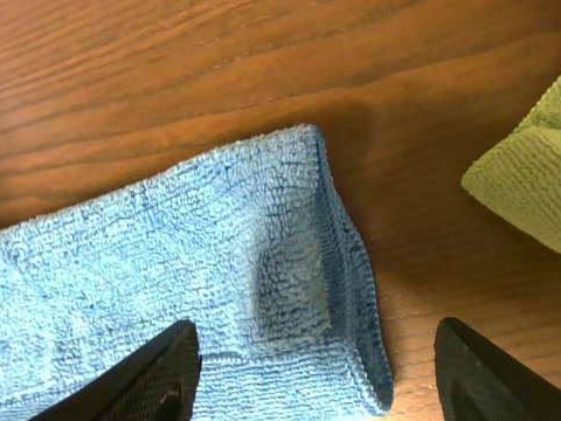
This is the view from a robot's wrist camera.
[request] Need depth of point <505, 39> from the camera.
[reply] 5.5 inches
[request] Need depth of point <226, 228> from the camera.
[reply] 5.4 inches
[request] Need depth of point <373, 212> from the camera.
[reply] 5.9 inches
